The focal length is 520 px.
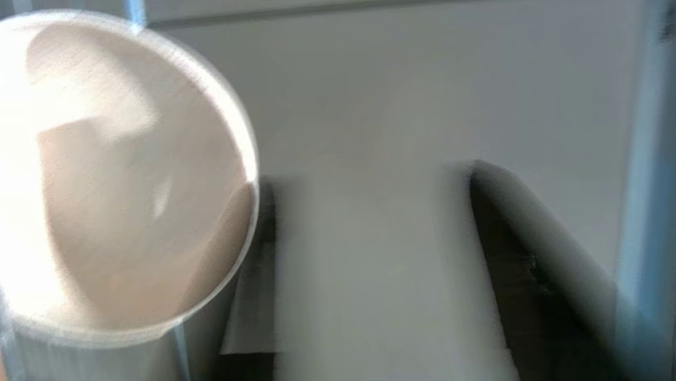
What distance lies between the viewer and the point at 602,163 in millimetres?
242

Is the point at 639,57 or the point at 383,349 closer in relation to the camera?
the point at 639,57

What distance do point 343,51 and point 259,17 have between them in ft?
0.190

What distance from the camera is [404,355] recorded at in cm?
32.2

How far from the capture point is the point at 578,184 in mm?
249

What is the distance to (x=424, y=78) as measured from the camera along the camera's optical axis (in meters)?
0.271

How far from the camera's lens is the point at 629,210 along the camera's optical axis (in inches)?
9.49

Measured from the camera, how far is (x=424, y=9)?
0.262 m

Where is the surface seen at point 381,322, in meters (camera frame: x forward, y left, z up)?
(0.324, -0.027, -0.084)

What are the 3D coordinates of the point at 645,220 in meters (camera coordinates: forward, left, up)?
(0.239, -0.142, -0.014)

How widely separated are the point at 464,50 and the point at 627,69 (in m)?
0.073

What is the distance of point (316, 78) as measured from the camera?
300 mm

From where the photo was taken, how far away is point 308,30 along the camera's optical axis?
0.295 metres

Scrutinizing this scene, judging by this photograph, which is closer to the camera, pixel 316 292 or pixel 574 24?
pixel 574 24

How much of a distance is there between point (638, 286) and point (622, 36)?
0.116 metres

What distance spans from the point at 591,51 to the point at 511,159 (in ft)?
0.197

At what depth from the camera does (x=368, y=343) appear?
33.3cm

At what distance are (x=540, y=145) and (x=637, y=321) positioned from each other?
0.320 feet

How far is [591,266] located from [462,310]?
75mm

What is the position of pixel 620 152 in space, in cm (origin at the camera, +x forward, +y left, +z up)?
(23.7, -12.9, 1.7)
